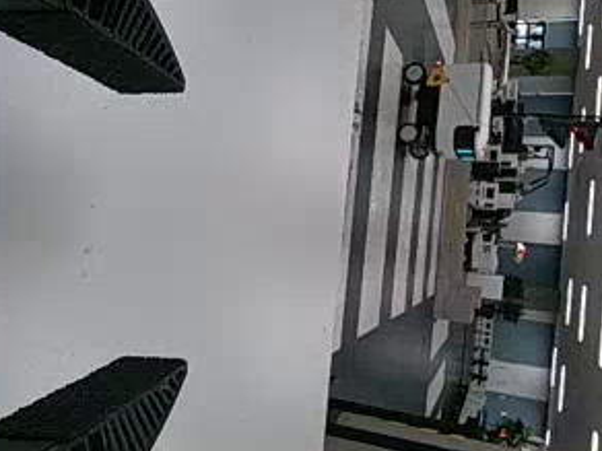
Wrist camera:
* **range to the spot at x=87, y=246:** 26 cm
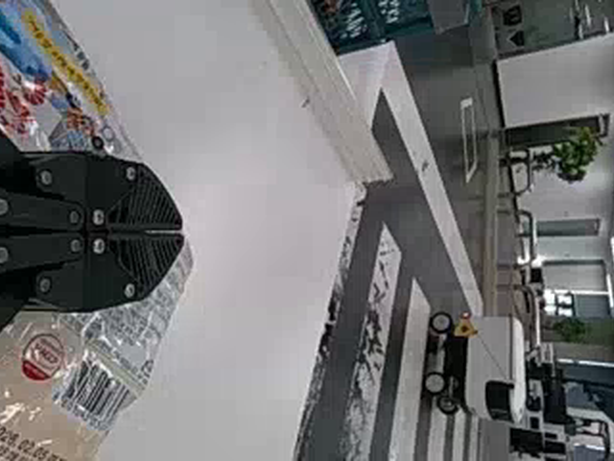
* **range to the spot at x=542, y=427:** 751 cm
